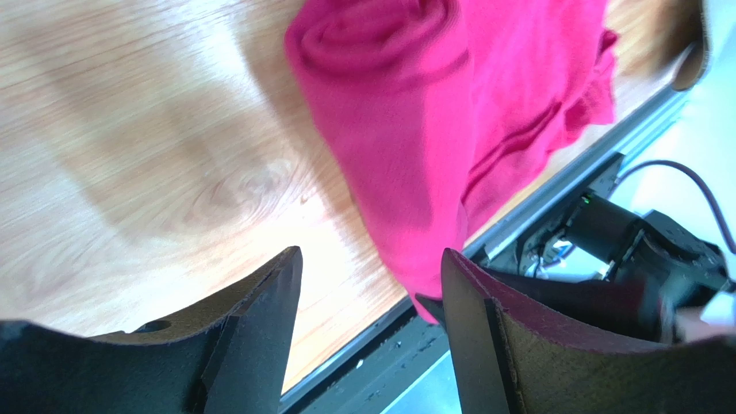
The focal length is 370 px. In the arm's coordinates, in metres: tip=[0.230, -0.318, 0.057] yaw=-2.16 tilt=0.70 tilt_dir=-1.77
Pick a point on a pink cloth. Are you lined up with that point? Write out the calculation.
Pink cloth: pixel (453, 87)
Going straight down, the gripper lands at: (306, 199)
Offset right in the image: about 0.054 m
Offset up in the image: about 0.054 m
Image right, in the arm's axes = (cos(yaw), sin(yaw)) = (cos(-2.16), sin(-2.16)) = (-0.556, -0.831)
Image up, in the arm's axes = (-sin(yaw), cos(yaw)) = (0.831, -0.556)
Move = offset right * image right + offset up * image up = 0.054 * (-0.556, -0.831) + 0.054 * (0.831, -0.556) = (0.015, -0.075) m
Target = tip + move = (0.230, -0.318) + (0.015, -0.075) = (0.245, -0.393) m
Distance to move = sqrt(0.015^2 + (-0.075)^2) = 0.076 m
Lined up (within 0.02 m)? 0.076 >= 0.02, so no
